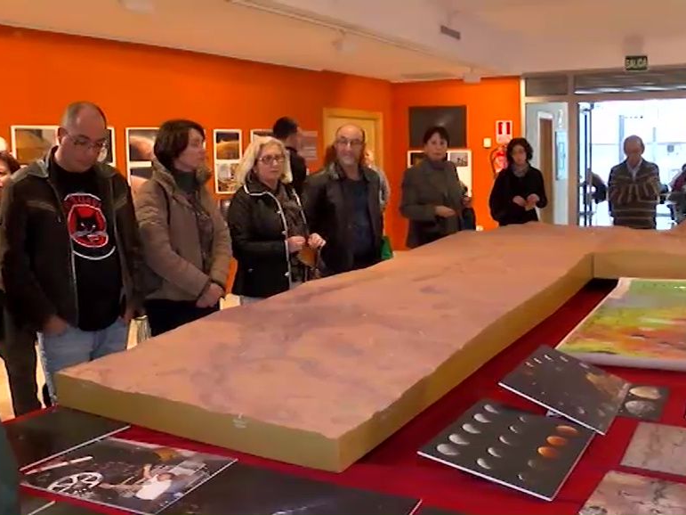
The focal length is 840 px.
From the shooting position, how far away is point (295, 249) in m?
3.59

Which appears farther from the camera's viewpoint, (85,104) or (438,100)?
(438,100)

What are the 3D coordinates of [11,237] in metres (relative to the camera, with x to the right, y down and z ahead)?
(-1.03, -0.06, 2.60)

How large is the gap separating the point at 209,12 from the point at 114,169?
2.83 meters

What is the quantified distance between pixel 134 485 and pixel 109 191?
1.67 m

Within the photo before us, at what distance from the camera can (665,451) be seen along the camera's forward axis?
1420 millimetres

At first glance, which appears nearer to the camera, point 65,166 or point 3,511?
point 3,511

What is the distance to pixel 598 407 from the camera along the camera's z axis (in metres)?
1.60

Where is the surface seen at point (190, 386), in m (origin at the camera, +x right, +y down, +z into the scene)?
(-0.28, 0.23, 1.52)

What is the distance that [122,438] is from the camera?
1468mm

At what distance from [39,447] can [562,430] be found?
2.96ft

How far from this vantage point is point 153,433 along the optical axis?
150 centimetres

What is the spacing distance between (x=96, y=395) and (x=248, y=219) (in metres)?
2.03

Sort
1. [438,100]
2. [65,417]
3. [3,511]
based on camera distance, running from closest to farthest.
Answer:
[3,511], [65,417], [438,100]

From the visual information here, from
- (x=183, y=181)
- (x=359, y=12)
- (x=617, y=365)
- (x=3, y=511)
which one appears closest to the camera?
(x=3, y=511)

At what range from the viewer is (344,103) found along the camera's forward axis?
9.35 m

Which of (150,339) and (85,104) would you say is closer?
(150,339)

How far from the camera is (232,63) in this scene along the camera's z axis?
7628 millimetres

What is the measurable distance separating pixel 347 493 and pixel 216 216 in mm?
2173

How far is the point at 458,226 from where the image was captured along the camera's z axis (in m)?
4.97

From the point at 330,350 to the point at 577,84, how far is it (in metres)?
8.58

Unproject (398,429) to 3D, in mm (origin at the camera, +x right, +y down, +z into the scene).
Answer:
(99, 309, 1500)

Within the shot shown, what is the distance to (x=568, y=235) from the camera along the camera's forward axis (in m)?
3.77
